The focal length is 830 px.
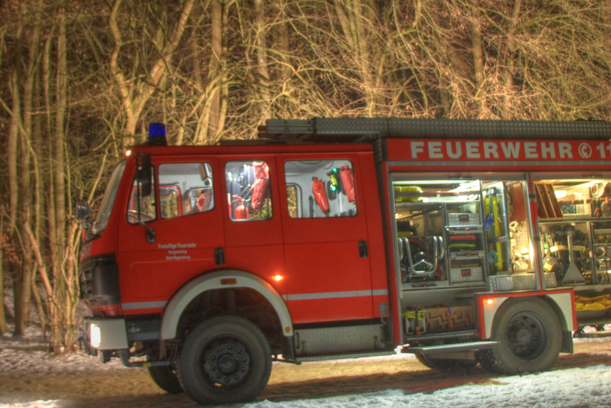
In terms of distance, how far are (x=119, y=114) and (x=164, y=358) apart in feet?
22.5

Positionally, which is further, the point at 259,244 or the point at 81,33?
the point at 81,33

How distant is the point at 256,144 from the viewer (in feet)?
29.9

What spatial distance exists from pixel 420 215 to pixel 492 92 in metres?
5.69

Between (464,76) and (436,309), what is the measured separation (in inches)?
293

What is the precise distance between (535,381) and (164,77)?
867 centimetres

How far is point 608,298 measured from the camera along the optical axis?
35.0 feet

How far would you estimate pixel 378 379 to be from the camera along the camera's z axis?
10.1 m

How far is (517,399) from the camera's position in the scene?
790cm

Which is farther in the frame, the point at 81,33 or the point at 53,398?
the point at 81,33

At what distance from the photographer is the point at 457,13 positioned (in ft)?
48.6

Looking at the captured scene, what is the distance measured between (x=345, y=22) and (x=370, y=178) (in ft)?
24.1

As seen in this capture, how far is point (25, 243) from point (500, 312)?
9.11 meters

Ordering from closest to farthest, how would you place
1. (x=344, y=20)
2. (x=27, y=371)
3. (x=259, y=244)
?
(x=259, y=244)
(x=27, y=371)
(x=344, y=20)

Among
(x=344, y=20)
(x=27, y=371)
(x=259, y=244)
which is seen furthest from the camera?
(x=344, y=20)

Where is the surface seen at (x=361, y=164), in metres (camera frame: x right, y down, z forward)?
(0.63, -0.45, 9.27)

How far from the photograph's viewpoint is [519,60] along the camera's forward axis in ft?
51.2

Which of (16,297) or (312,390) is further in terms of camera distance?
(16,297)

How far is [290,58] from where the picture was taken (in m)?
15.1

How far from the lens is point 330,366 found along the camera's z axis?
11.8 metres

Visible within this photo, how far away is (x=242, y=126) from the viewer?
1461 cm

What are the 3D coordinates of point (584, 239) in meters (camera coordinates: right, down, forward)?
(3.51, 0.43, 10.53)

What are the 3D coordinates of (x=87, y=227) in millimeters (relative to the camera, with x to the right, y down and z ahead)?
(-2375, 252, 9030)
